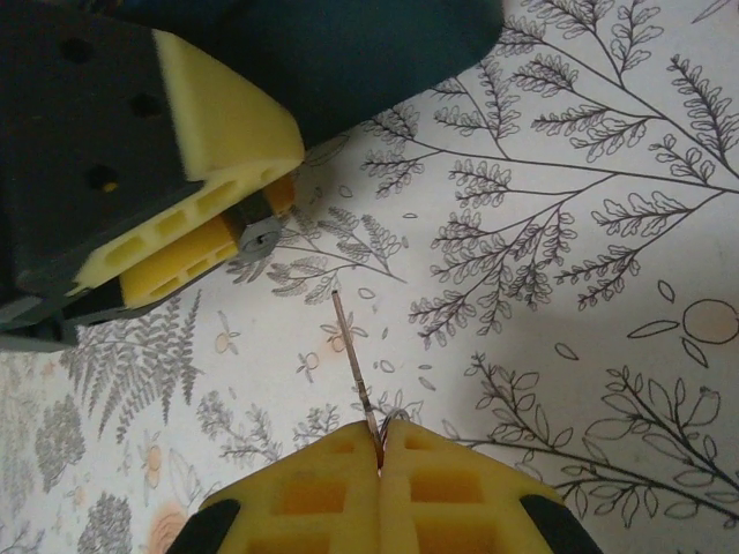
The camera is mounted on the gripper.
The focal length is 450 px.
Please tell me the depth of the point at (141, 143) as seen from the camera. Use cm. Approximately 8.7 cm.
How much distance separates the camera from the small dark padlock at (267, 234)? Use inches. Around 4.9 in.
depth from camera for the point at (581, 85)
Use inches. 4.3 in, roughly.
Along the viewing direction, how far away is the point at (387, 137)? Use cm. The camera is 14.6 cm from the point at (387, 137).
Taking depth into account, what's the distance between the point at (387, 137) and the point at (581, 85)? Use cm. About 5.9 cm.
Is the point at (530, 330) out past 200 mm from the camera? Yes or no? No.
